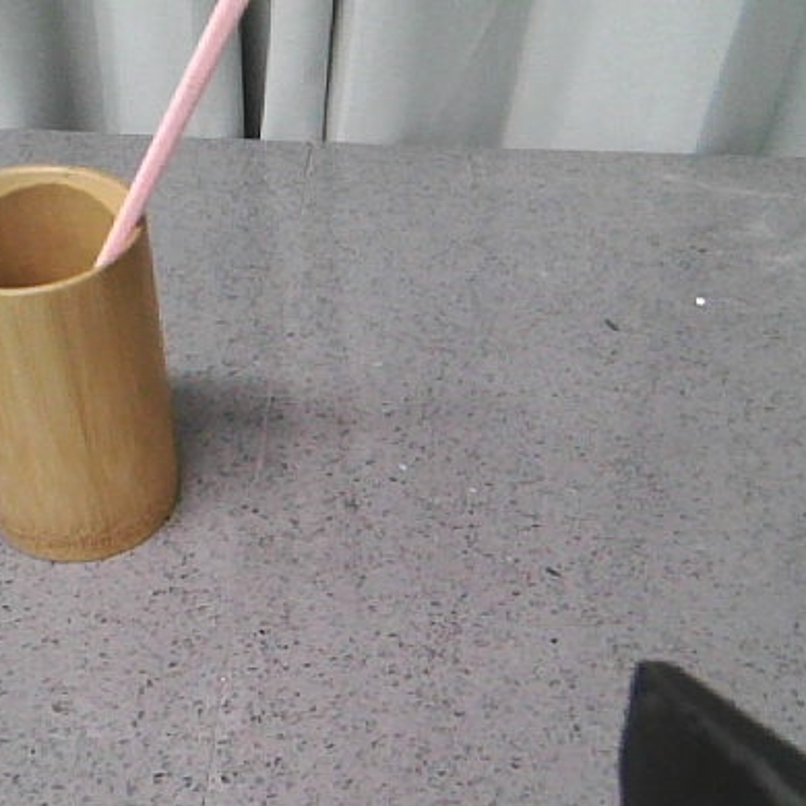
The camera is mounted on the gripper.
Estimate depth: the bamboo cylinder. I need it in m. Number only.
0.32
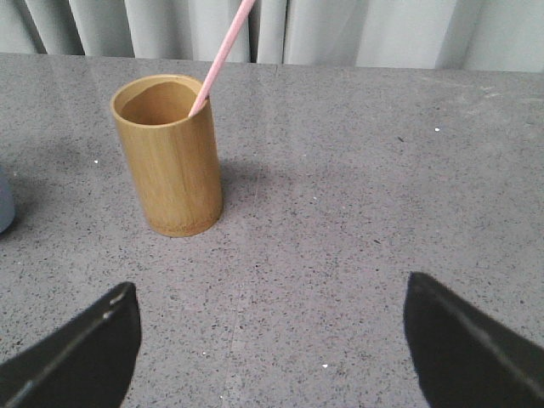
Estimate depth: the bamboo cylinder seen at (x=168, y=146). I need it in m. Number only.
0.32
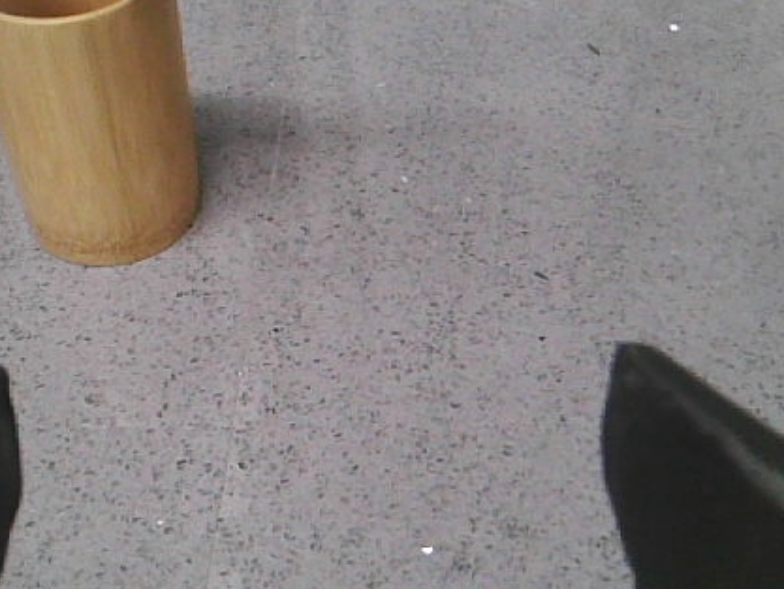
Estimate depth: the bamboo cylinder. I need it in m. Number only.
0.32
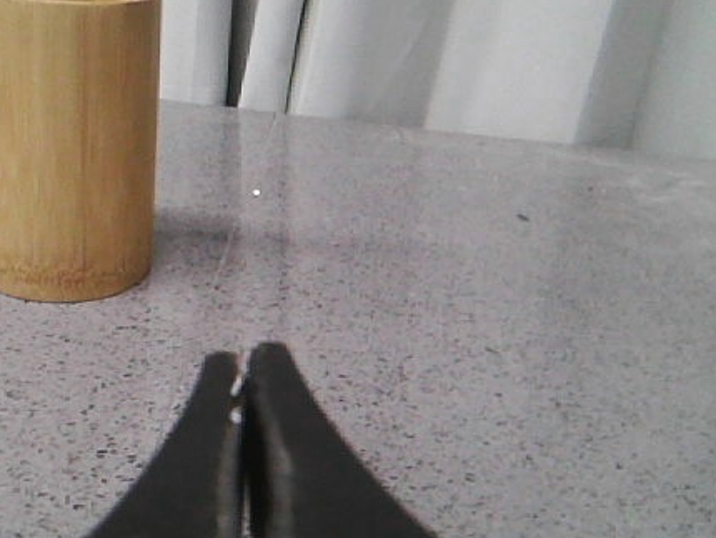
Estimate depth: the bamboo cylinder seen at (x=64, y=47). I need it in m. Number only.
0.31
